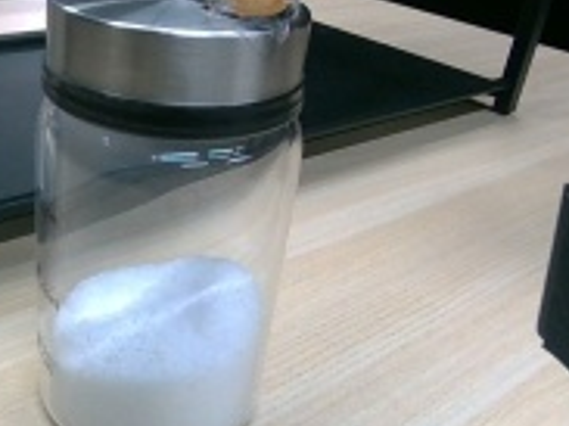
far object the steel-lidded jar located at 172,213 vs pixel 272,371: Pixel 272,371
far object pixel 231,73 vs pixel 427,144: Pixel 427,144
far object pixel 135,181 vs pixel 365,132: Pixel 365,132
far object pixel 141,116 vs pixel 533,172: Pixel 533,172
estimated 3D distance, pixel 533,172 to the steel-lidded jar located at 172,213: 10.2 inches
pixel 141,116 ↔ pixel 231,73 distance: 0.8 inches
